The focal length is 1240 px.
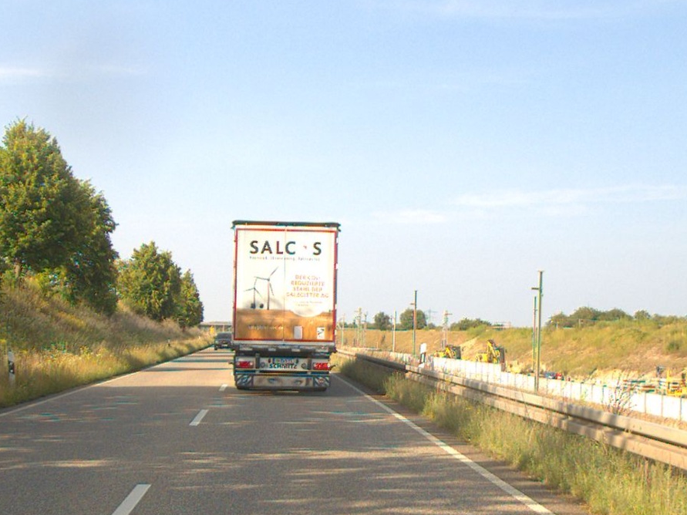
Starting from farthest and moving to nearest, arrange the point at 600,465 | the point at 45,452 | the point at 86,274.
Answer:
the point at 86,274 > the point at 45,452 > the point at 600,465

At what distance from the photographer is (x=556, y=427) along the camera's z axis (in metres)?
15.0

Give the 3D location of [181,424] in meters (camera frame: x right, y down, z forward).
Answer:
(-2.65, 2.61, 20.22)

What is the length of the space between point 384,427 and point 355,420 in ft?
5.90

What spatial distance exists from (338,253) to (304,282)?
1045mm

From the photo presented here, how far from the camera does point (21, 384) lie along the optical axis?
90.5 ft

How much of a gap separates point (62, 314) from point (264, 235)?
3597 cm

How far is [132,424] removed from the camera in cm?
2018

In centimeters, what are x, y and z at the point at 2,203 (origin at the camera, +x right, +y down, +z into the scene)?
(-1597, -242, 5814)

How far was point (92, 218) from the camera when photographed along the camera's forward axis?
199 ft

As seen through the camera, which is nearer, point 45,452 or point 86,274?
point 45,452

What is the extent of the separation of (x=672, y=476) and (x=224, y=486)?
4.31 m

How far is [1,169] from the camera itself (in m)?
59.3

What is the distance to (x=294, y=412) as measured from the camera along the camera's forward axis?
24120 mm

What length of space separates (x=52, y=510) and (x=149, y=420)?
35.4 feet

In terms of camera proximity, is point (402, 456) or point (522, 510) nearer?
point (522, 510)

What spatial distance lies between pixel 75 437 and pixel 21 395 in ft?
28.9

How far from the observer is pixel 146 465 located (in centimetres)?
1410

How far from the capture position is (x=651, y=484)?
427 inches

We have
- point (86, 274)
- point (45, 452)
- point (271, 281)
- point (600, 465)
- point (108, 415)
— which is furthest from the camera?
point (86, 274)

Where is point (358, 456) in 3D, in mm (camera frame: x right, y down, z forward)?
(194, 2356, 15380)

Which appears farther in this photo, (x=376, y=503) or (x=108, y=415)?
(x=108, y=415)

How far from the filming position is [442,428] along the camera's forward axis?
20.3 m
